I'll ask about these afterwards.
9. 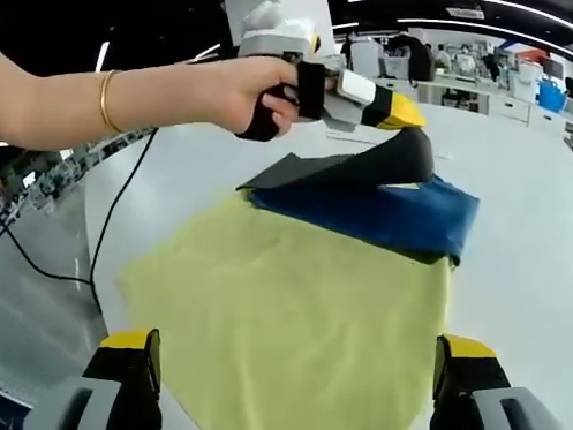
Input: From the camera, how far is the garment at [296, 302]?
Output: 20.6 centimeters.
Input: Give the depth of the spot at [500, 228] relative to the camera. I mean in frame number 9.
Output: 21.5 centimeters.
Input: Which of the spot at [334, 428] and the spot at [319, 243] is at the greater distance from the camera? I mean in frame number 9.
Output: The spot at [319, 243].
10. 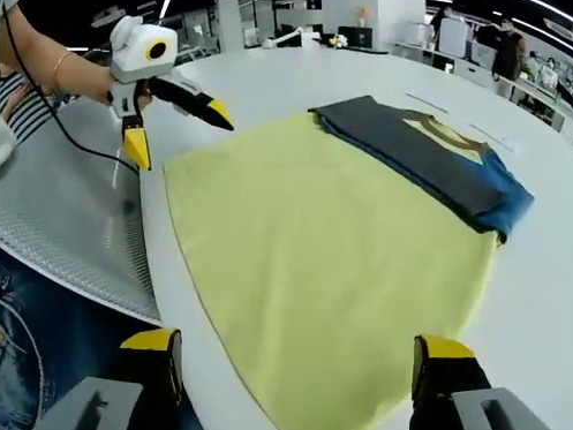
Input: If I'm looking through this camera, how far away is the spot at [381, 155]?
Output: 27.9 centimeters.
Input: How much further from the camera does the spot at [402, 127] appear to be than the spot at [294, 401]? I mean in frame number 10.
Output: 22.0 centimeters.
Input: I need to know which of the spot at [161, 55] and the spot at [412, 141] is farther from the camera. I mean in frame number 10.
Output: The spot at [412, 141].
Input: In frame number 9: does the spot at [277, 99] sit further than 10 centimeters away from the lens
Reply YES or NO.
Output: YES.
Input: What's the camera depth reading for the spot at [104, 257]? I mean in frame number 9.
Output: 32.6 centimeters.
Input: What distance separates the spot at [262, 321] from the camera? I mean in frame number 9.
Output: 19.6 centimeters.
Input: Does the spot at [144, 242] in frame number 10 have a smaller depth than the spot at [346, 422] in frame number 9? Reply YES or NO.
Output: NO.
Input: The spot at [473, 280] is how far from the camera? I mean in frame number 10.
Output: 15.0 centimeters.
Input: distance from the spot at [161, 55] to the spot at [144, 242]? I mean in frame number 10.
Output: 21.7 centimeters.
